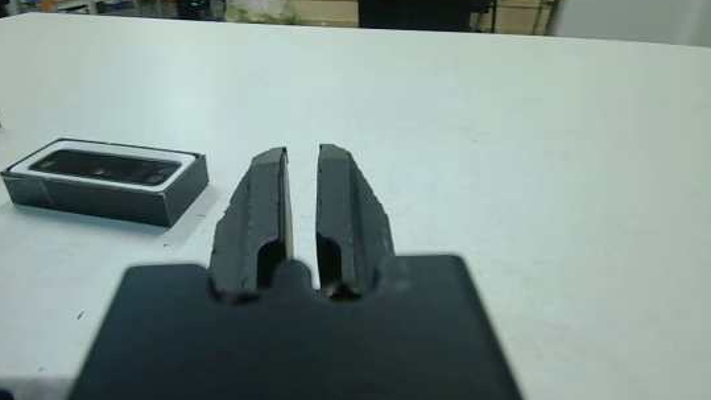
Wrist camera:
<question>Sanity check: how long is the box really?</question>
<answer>11.3 cm</answer>
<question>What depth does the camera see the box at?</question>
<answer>21.8 cm</answer>
